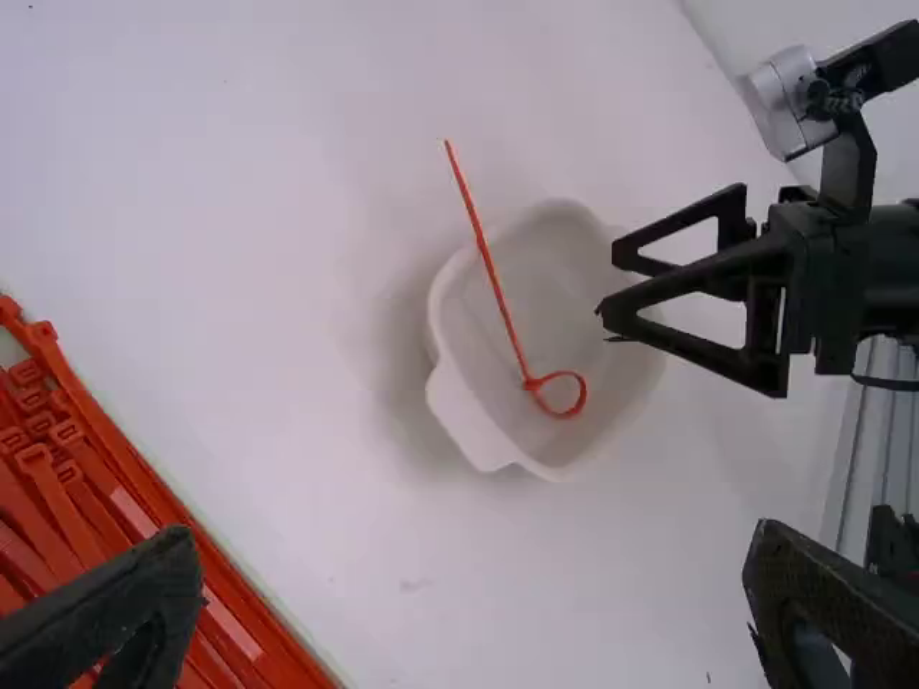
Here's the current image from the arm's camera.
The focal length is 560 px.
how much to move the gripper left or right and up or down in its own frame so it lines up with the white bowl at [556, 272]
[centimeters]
6.1 to the right, 5.7 down
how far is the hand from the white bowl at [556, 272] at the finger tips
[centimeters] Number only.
33.5
